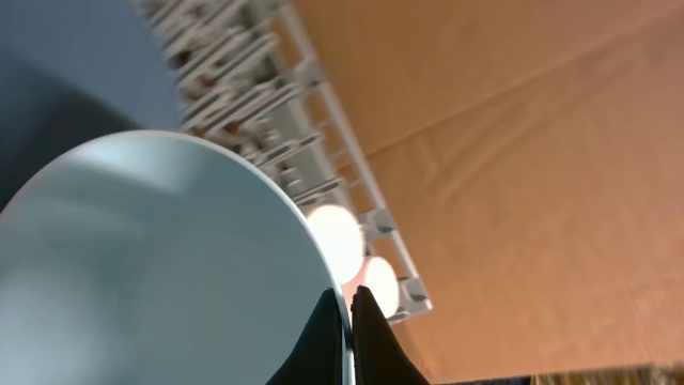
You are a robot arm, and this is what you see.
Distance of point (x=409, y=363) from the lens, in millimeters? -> I'd estimate 62 millimeters.
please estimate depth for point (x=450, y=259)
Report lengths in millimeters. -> Maybe 516 millimeters.
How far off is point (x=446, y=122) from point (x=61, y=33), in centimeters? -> Somewhere around 40.0 centimeters.
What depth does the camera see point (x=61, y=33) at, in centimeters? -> The depth is 15.0 centimeters.
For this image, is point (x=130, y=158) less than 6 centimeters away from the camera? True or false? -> false
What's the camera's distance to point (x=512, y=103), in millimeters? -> It's 417 millimeters away.
